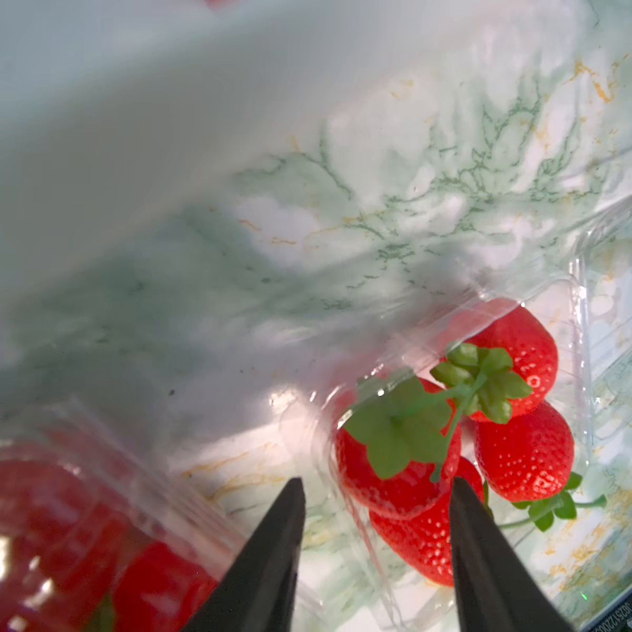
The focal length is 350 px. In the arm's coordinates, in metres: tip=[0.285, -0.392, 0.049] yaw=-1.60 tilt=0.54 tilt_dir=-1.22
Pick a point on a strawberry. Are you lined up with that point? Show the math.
Strawberry: pixel (527, 448)
Spot straight below the gripper: (344, 463)
Gap right in the picture: about 0.069 m
Gap up in the picture: about -0.013 m (measured parallel to the ground, though from here the point appears above the landing spot)
Picture right, in the arm's axes = (cos(yaw), sin(yaw)) = (cos(-1.60), sin(-1.60)) = (-0.029, -1.000)
Picture up, in the arm's axes = (-sin(yaw), cos(yaw)) = (1.000, -0.029)
Move = gap right * picture right + gap up * picture up = 0.069 * (-0.029, -1.000) + (-0.013) * (1.000, -0.029) = (-0.015, -0.069) m
New position = tip + move = (0.285, -0.392) + (-0.015, -0.069) = (0.270, -0.461) m
Distance to move = sqrt((-0.015)^2 + (-0.069)^2) = 0.071 m
Lined up (within 0.02 m)? 0.071 >= 0.02, so no
